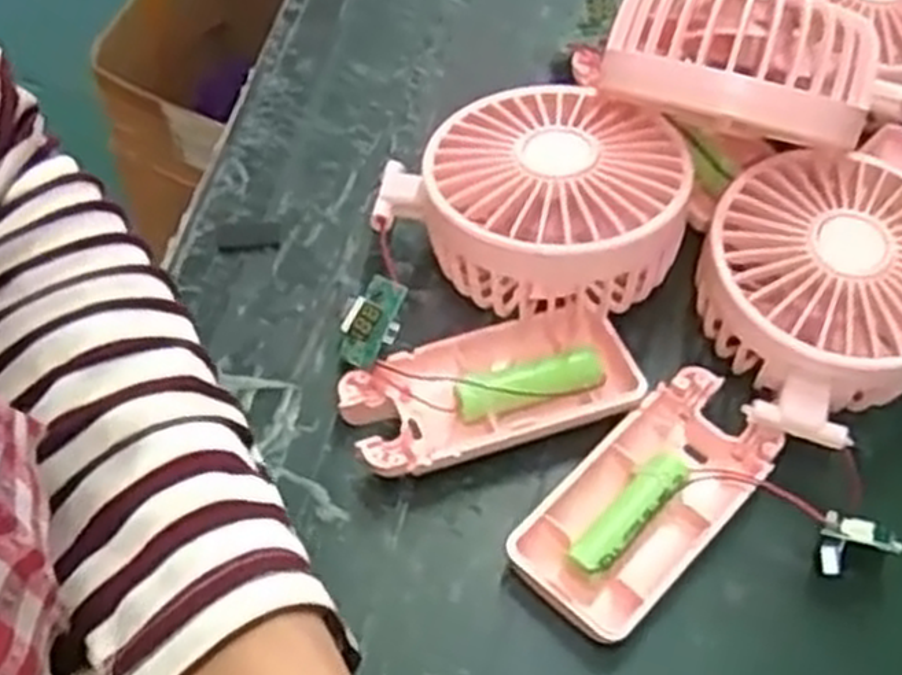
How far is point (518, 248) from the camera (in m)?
0.333
